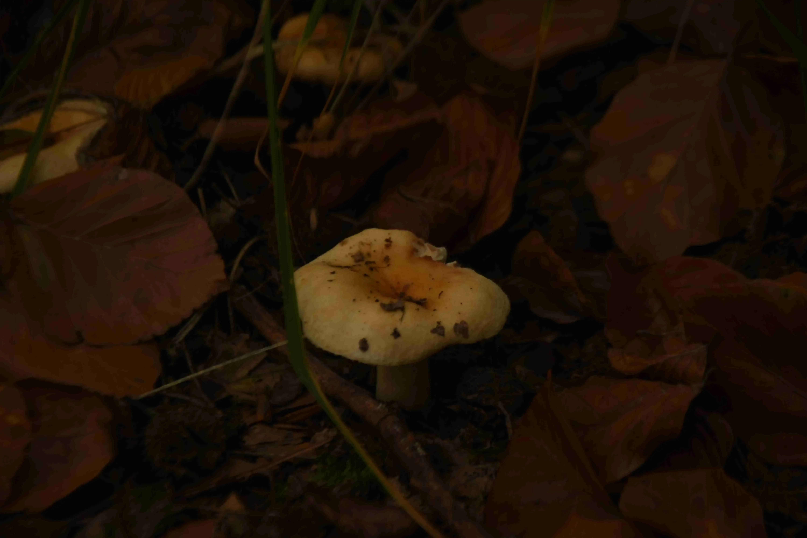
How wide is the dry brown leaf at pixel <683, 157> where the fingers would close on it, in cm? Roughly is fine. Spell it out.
five centimetres
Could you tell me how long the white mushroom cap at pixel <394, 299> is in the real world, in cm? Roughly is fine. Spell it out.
five centimetres
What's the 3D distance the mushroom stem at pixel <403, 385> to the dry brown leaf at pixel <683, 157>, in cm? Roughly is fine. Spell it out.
ten centimetres
